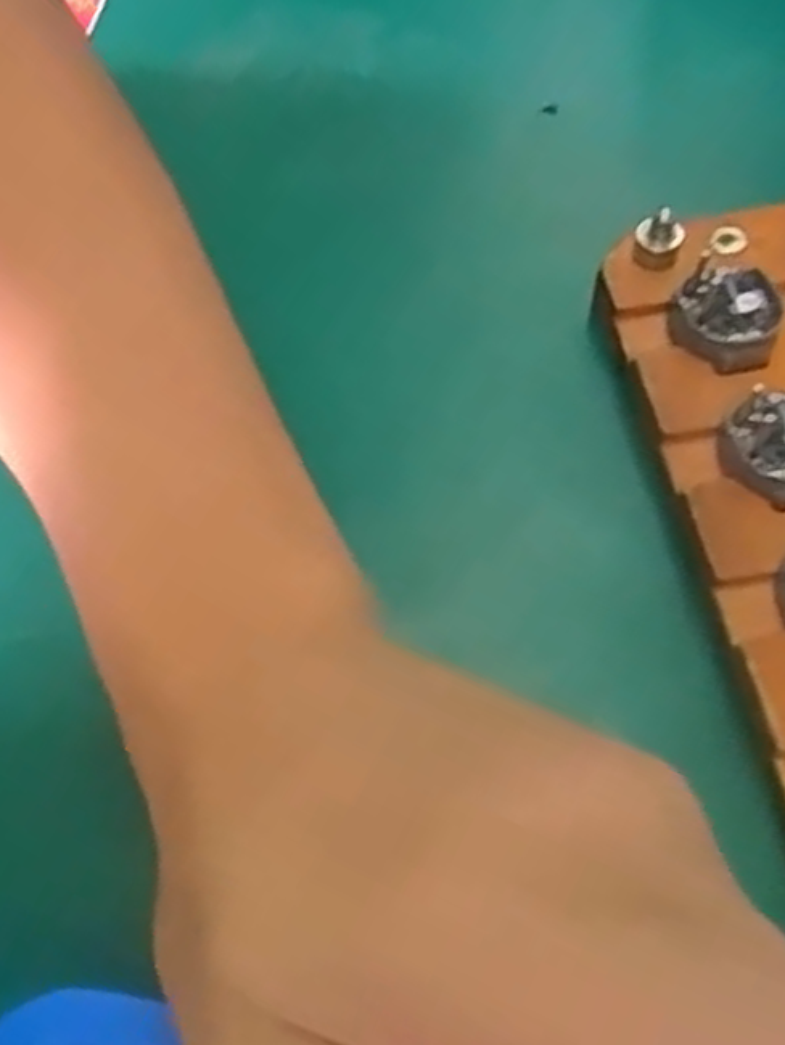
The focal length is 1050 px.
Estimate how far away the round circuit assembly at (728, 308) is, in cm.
26.4
